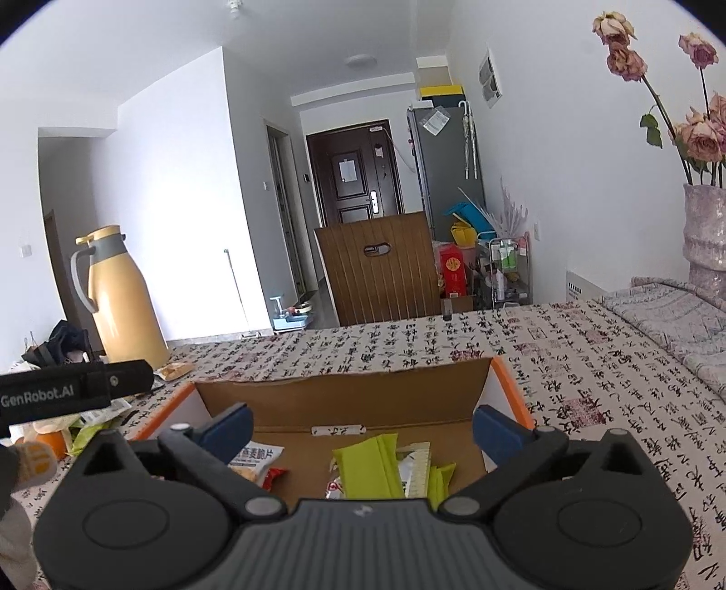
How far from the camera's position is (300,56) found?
2600 millimetres

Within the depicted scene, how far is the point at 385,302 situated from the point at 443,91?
254.8 cm

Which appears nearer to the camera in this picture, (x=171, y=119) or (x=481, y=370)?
(x=481, y=370)

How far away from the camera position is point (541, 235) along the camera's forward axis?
5.195 ft

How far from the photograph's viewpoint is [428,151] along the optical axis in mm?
2627

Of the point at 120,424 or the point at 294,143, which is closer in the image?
the point at 120,424

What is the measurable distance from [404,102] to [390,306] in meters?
4.052

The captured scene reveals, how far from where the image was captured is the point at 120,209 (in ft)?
8.435

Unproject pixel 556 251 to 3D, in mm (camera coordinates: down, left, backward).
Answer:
(-369, -931, -1419)

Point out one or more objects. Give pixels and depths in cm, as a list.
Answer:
- green packets (370, 468): 22.5 cm
- cardboard box (345, 395): 32.9 cm

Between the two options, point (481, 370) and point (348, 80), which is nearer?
point (481, 370)

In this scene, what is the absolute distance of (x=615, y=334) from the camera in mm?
415

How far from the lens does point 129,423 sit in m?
0.408

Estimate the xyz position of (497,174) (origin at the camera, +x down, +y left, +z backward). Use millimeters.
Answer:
(-1139, -984, -2182)

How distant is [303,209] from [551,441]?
166.03 inches

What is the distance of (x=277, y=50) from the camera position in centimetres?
234.7

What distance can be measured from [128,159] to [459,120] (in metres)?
3.129

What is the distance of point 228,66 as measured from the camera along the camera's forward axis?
7.004ft
